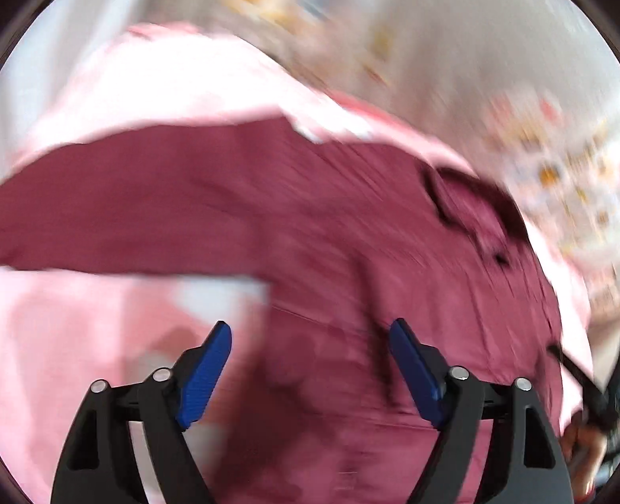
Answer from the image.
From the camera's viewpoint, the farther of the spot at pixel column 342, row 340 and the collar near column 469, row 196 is the collar near column 469, row 196.
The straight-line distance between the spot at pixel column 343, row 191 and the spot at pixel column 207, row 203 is 129 mm.
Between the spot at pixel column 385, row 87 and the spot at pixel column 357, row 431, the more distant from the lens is the spot at pixel column 385, row 87.
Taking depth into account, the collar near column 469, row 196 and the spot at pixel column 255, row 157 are 338 mm apart.
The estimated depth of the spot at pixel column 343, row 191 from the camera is 235 mm.
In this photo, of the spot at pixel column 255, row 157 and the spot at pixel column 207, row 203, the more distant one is the spot at pixel column 255, row 157.
